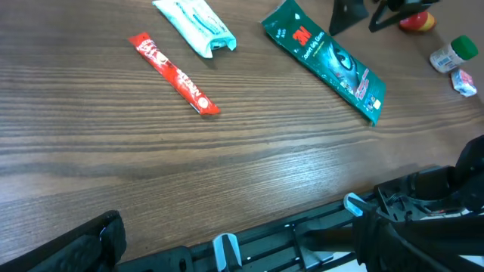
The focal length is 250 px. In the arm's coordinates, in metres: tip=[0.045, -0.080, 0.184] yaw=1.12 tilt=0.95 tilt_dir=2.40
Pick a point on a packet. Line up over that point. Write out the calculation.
Packet: pixel (197, 23)
Where the gripper would land: (169, 239)
Error right in the image ≈ -0.003 m
Error up in the image ≈ 0.298 m
Image right, in the arm's axes = (cos(yaw), sin(yaw)) = (cos(1.12), sin(1.12)) = (0.436, 0.900)
Image up, in the arm's axes = (-sin(yaw), cos(yaw)) = (-0.900, 0.436)
Move = error right · image right + error up · image up = -0.003 · (0.436, 0.900) + 0.298 · (-0.900, 0.436) = (-0.270, 0.127) m
New position = tip + move = (0.045, -0.080) + (-0.270, 0.127) = (-0.225, 0.047) m
Distance to move = √((-0.270)² + 0.127²) = 0.298 m
Lined up before the move (within 0.02 m)? 0.298 ≥ 0.02, so no
